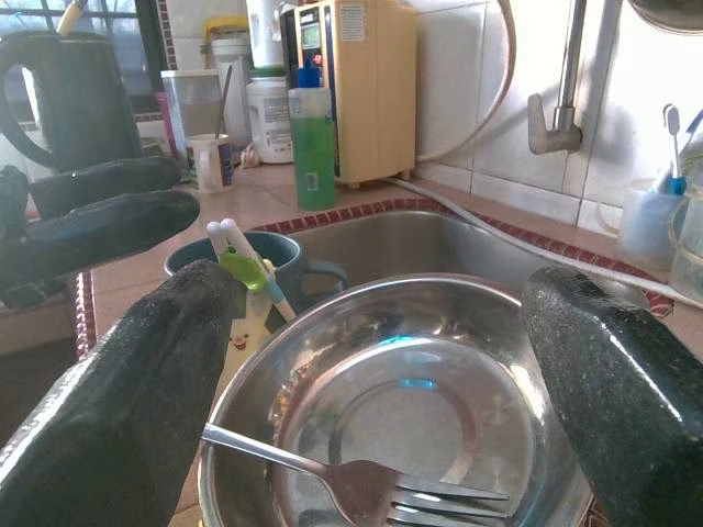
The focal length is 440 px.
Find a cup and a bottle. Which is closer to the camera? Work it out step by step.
Cup: pixel (209, 153), depth ≈ 74.5 cm
Bottle: pixel (311, 99), depth ≈ 61.4 cm
Depths: 61.4 < 74.5
Closer to the camera: bottle
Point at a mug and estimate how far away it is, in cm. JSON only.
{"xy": [281, 249], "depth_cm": 30.8}
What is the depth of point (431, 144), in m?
0.779
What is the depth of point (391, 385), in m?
0.205
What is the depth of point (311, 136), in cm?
62.9
